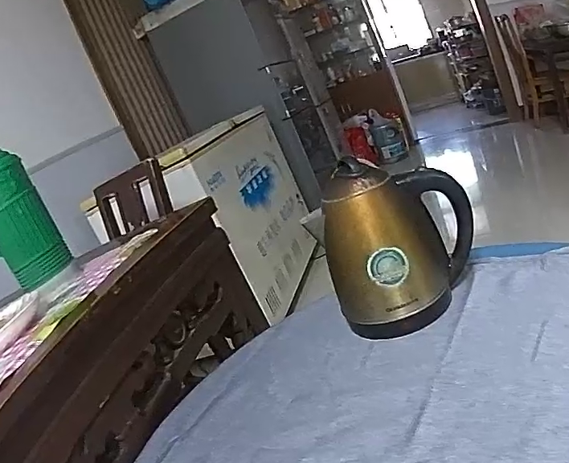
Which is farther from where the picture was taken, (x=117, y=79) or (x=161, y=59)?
(x=161, y=59)

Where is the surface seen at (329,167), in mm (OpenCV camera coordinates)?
(291, -441, 3356)

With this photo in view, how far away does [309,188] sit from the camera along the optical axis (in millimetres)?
2954

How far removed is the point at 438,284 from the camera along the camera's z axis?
0.626m

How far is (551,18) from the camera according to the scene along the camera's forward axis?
3564 mm

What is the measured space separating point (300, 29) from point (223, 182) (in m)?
2.910

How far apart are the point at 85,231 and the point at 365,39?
3.278 m

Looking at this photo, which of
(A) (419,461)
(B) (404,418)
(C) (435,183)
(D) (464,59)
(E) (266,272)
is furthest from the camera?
(D) (464,59)

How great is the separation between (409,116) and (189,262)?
12.948ft

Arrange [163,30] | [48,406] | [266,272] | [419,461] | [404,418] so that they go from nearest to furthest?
[419,461] < [404,418] < [48,406] < [266,272] < [163,30]

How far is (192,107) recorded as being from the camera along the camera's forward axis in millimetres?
3011

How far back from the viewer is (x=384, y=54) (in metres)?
4.343

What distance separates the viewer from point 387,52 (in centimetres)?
456.5

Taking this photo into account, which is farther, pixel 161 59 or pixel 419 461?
pixel 161 59

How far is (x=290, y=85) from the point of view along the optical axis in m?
3.158

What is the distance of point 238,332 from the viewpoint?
1005 mm

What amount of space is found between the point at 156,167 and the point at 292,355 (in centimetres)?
90.5

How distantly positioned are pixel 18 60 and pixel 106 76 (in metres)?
0.605

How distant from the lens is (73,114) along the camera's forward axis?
2.197 m

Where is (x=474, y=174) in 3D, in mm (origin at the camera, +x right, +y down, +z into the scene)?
(1209, -416, 3067)

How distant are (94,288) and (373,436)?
0.490m

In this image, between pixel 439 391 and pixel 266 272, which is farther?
pixel 266 272

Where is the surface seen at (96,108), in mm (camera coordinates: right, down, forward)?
(-959, -680, 2376)
